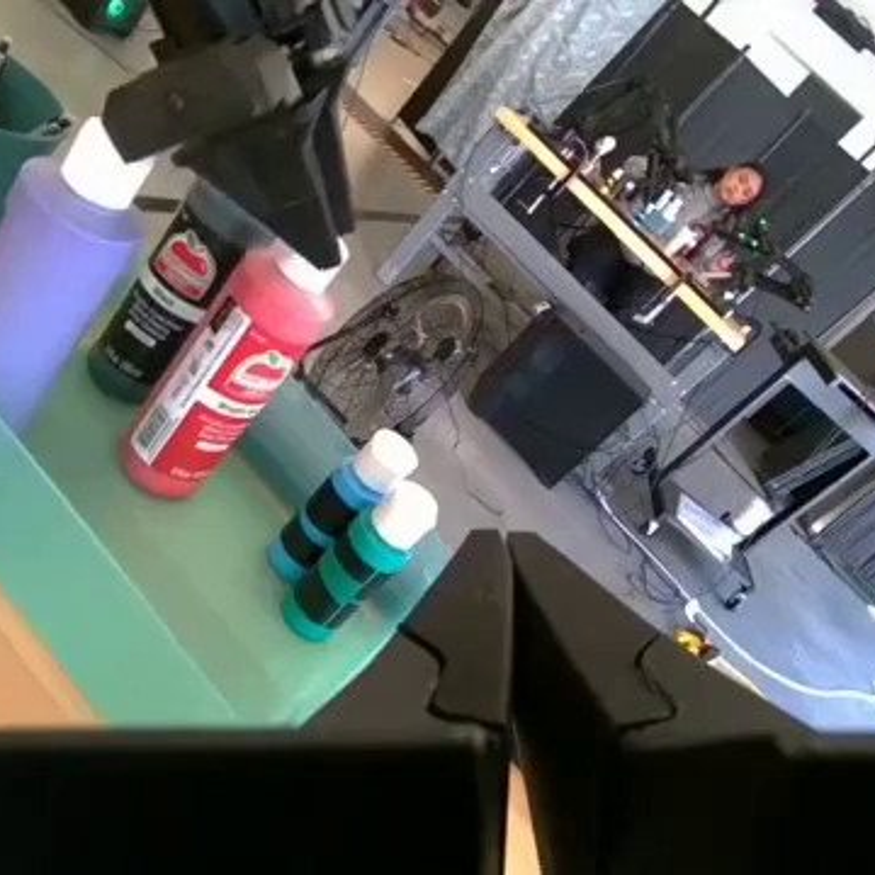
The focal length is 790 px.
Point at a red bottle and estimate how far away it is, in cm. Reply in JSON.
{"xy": [263, 319], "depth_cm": 36.1}
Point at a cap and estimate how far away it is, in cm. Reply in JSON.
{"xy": [103, 178], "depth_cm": 29.3}
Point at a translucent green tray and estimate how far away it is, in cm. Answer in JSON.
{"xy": [183, 608], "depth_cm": 37.9}
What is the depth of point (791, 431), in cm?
387.3
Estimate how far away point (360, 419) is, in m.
1.929
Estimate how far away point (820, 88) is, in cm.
432.7
